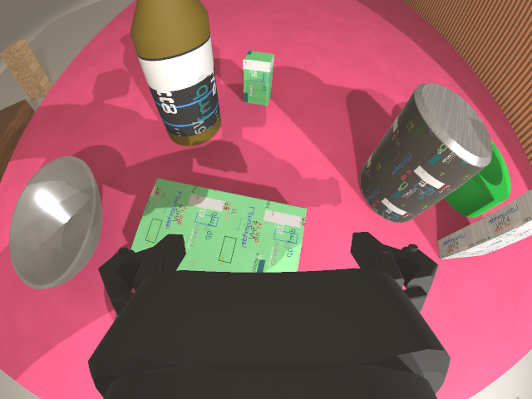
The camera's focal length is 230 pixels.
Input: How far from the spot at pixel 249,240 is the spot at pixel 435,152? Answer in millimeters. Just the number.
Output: 135
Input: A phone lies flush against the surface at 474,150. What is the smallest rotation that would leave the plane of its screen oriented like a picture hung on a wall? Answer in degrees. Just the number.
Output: 89
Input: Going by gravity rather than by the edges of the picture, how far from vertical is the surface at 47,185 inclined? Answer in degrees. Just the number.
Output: 27
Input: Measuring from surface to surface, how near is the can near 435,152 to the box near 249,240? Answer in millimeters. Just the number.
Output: 64
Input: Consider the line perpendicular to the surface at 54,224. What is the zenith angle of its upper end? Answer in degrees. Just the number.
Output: 51
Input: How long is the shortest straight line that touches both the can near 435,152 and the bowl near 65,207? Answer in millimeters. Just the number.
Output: 213
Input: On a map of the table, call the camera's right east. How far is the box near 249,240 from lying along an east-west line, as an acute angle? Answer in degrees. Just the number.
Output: 11
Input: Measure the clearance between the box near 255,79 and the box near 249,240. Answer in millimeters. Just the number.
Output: 123
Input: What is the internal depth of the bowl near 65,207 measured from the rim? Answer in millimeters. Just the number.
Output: 48
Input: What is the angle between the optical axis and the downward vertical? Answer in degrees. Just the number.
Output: 25
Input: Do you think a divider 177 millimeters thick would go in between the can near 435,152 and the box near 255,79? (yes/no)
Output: No.
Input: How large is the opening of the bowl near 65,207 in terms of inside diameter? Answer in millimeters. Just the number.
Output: 106
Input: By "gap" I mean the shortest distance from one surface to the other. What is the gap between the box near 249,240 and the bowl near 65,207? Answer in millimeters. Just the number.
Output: 27
